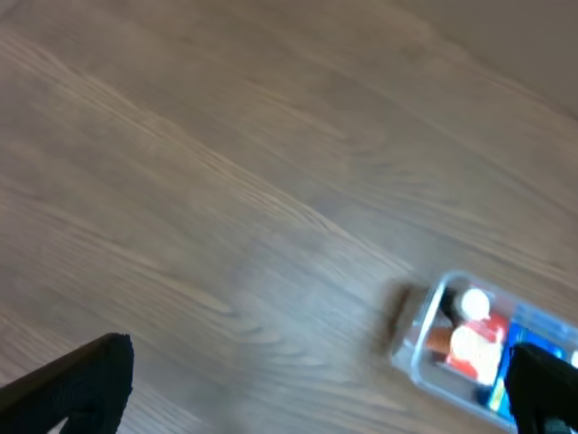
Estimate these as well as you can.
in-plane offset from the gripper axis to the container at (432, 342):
12.4 centimeters right; 23.7 centimeters down
